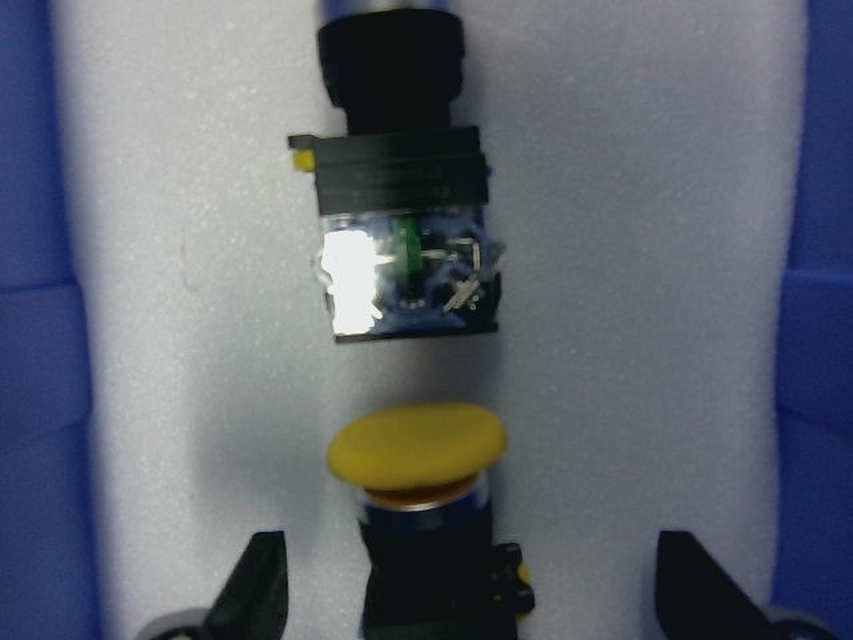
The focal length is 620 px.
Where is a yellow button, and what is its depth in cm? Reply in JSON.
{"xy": [424, 446], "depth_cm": 12.8}
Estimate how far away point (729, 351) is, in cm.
15.0
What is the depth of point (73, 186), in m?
0.146
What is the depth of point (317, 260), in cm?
12.1
